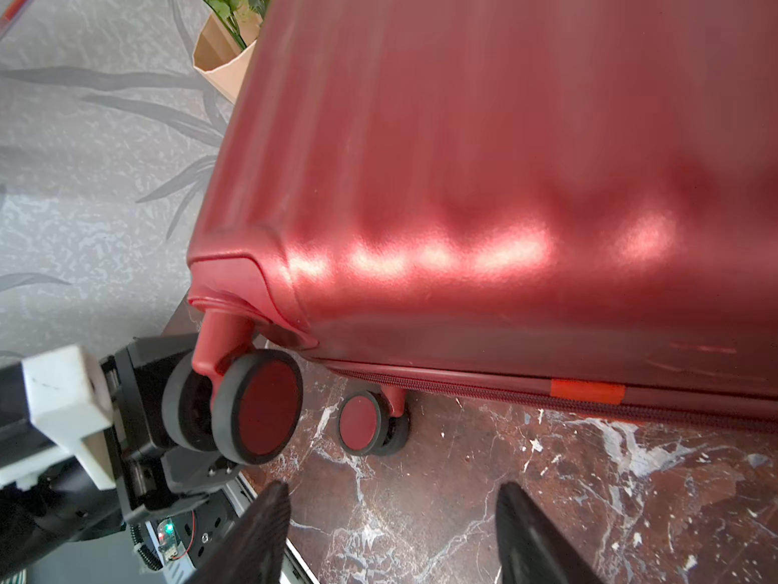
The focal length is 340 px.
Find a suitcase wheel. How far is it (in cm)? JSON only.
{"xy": [372, 433], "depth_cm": 30.7}
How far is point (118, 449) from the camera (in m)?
0.197
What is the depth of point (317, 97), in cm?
14.8
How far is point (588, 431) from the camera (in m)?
0.271
